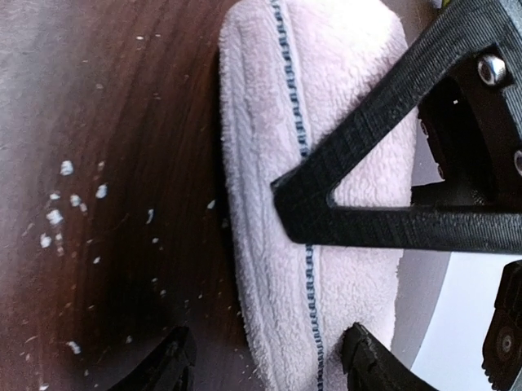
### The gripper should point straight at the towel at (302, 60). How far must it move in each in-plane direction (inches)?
right by 0.3 / up by 3.6

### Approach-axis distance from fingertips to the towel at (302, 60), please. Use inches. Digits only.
0.4

